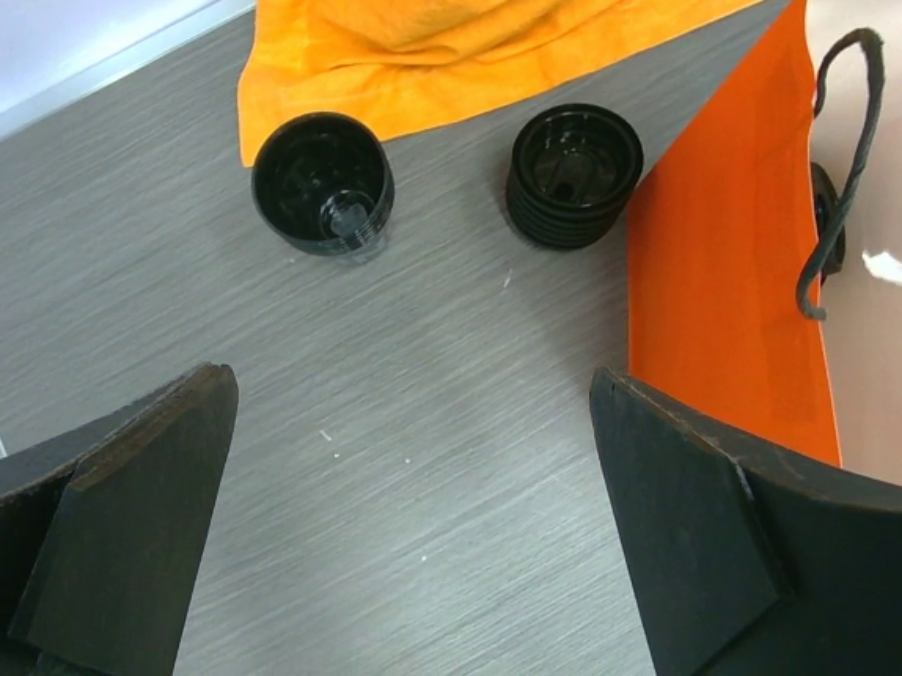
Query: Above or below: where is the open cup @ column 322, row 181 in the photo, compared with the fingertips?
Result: above
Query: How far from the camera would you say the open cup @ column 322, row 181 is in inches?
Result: 18.2
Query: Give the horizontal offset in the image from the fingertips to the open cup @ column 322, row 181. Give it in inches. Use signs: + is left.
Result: +2.8
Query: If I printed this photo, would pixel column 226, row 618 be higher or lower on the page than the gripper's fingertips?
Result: lower
